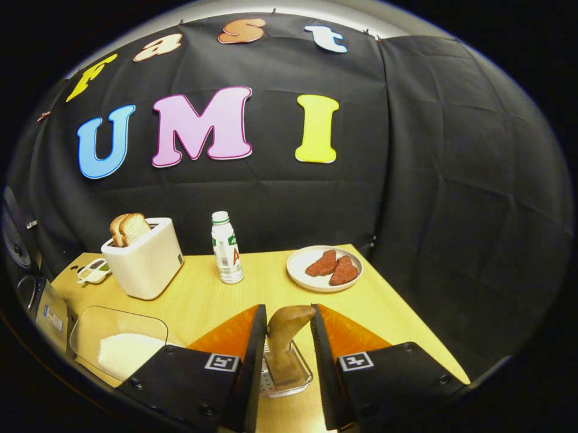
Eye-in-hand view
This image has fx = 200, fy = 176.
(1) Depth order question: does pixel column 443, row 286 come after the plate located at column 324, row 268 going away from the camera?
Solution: Yes.
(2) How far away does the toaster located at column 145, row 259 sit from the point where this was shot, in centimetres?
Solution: 34.0 centimetres.
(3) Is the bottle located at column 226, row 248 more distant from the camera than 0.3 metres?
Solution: Yes.
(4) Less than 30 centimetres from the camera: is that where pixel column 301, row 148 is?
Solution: No.
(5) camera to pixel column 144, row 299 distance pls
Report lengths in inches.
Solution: 13.2 inches.
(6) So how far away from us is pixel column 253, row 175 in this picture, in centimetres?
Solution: 65.4 centimetres.
